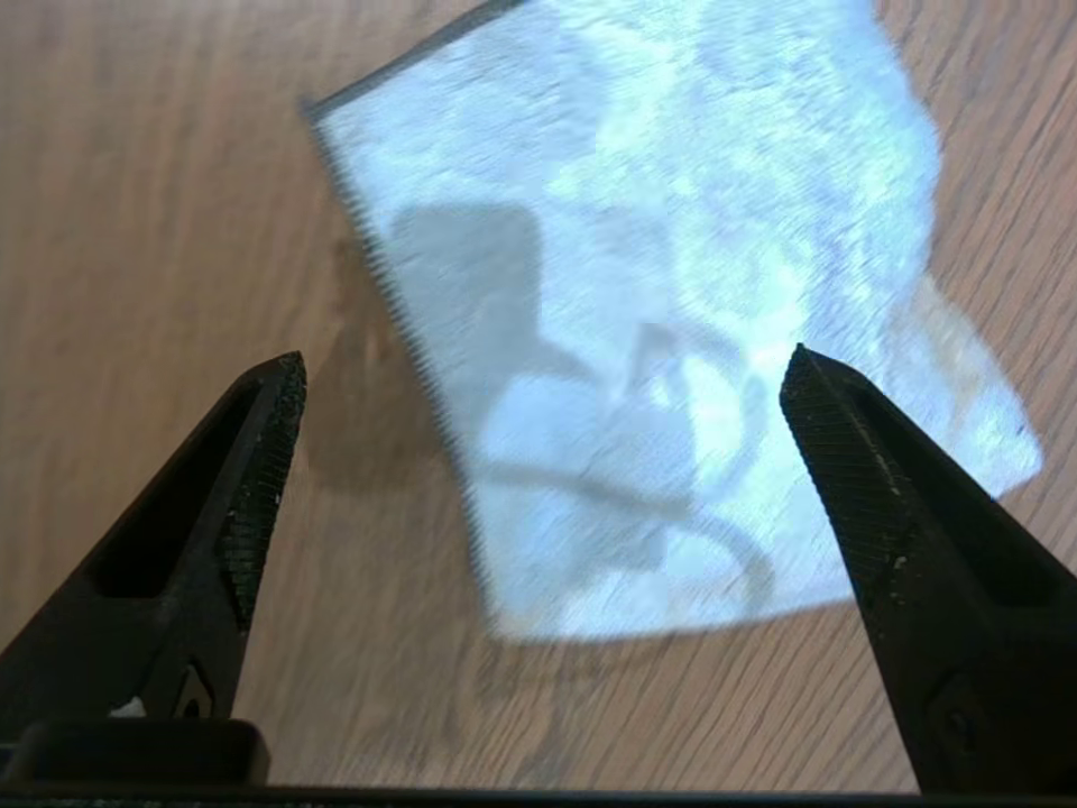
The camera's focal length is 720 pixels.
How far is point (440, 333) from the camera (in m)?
0.24
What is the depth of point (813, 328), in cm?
22.6
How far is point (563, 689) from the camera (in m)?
0.29
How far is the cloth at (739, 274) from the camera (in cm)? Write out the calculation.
True size ≈ 17.3 cm
Opposite edges: (426, 386), (931, 207)
Apparent size = √((931 − 426)² + (386 − 207)²) = 536 px
Distance from the camera = focal length × true size / apparent size = 720 × 17.3 / 536 = 23.2 cm
